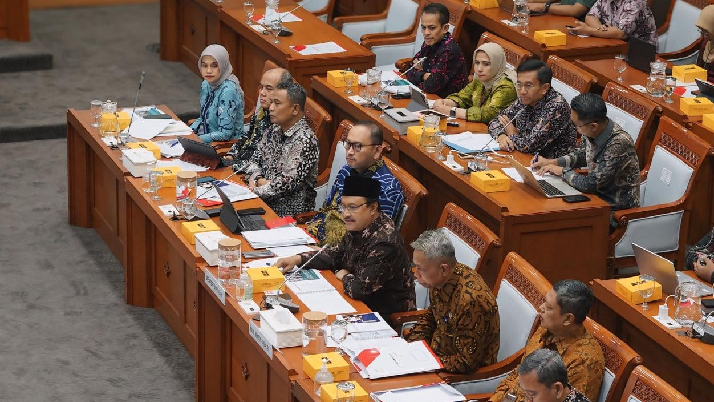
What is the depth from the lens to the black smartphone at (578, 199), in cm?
1068.7
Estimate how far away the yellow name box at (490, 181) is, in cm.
1079.7
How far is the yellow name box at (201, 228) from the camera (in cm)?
1003.1
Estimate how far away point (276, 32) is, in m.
14.945
